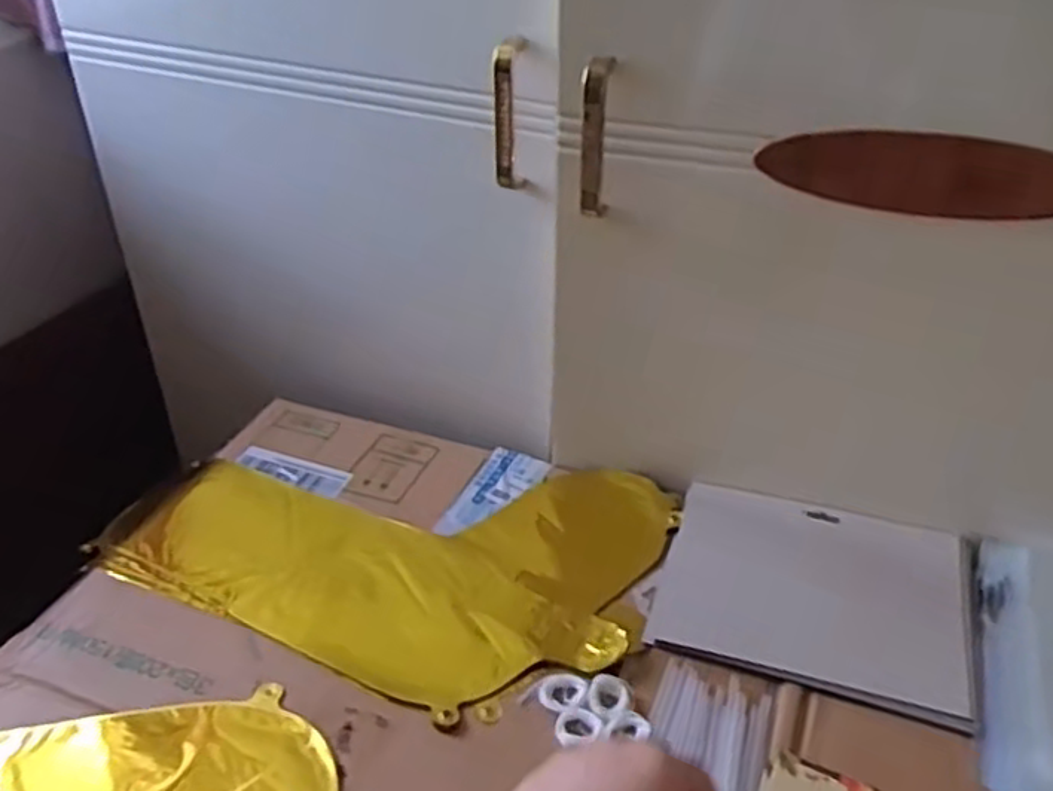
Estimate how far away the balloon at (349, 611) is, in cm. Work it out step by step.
Edges: (93, 544), (662, 559)
Physical span ≈ 41.8 cm
Span in pixels = √((662 − 93)² + (559 − 544)²) = 569 px
Focal length ≈ 930 px
Depth = focal length × physical span ÷ span in pixels = 930 × 41.8 ÷ 569 = 68.3 cm
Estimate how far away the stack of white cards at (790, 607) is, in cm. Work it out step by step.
Edges: (668, 550), (972, 637)
Physical span ≈ 21.6 cm
Span in pixels = √((972 − 668)² + (637 − 550)²) = 316 px
Depth = focal length × physical span ÷ span in pixels = 930 × 21.6 ÷ 316 = 63.6 cm
